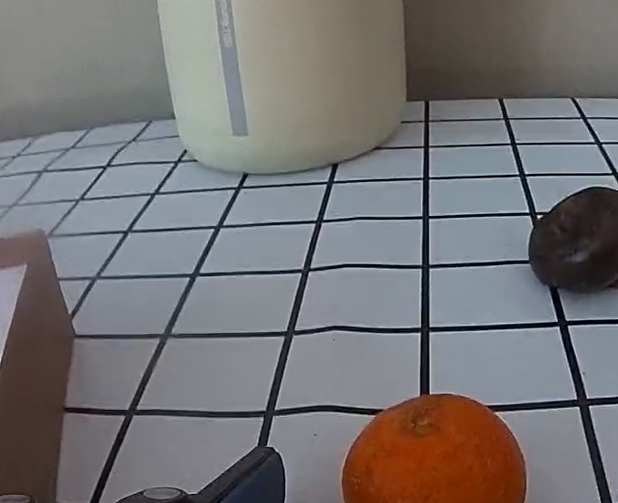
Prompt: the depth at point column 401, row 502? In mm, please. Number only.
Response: 135

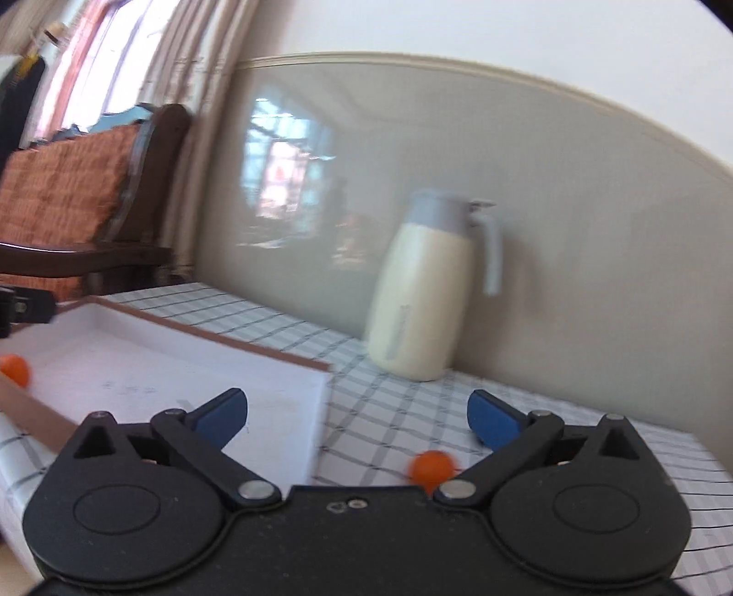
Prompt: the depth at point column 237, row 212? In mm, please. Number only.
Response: 700

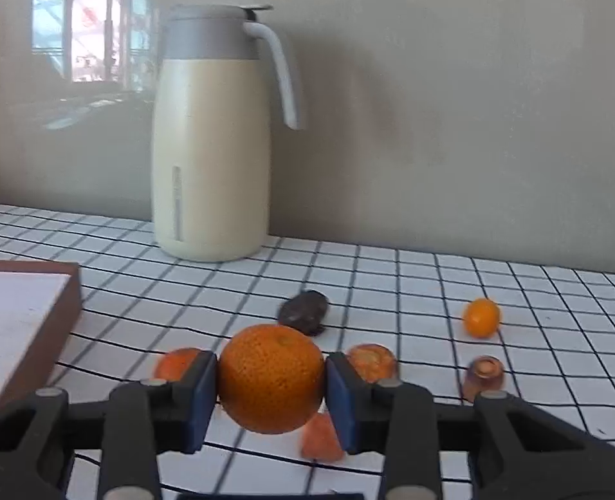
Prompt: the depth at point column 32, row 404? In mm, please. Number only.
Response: 76

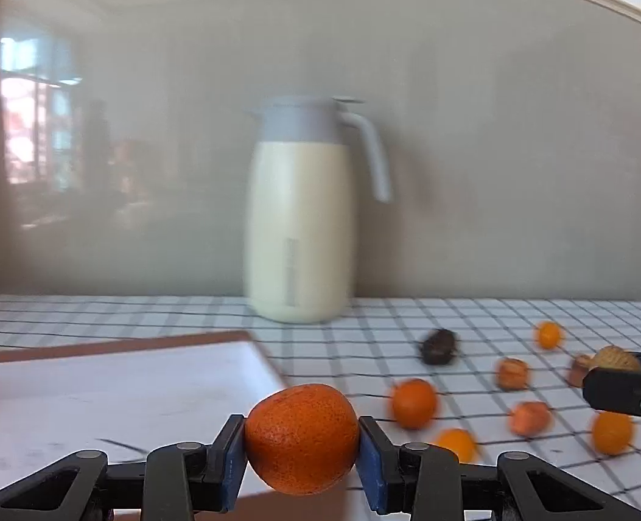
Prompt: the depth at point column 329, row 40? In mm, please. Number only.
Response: 610

